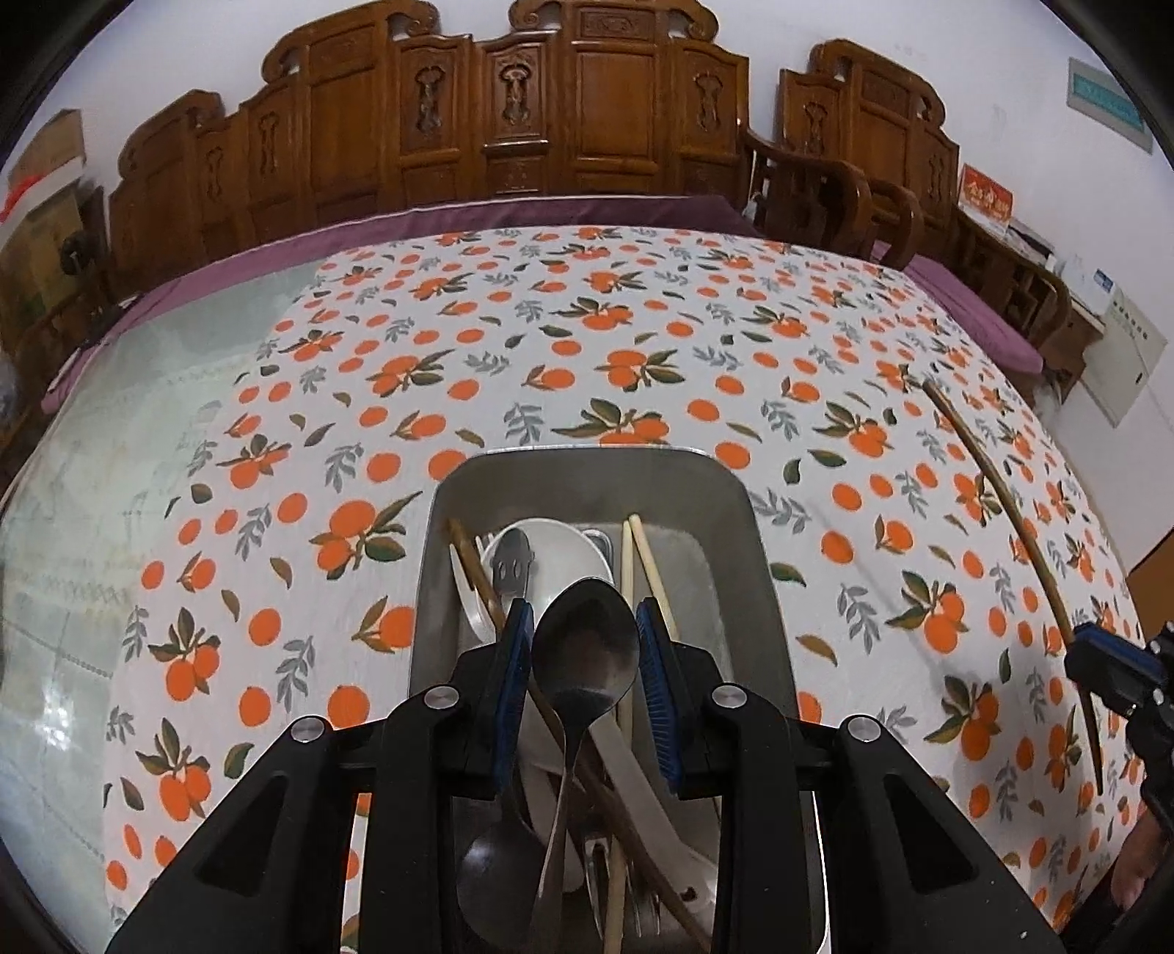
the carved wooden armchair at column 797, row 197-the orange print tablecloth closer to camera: orange print tablecloth
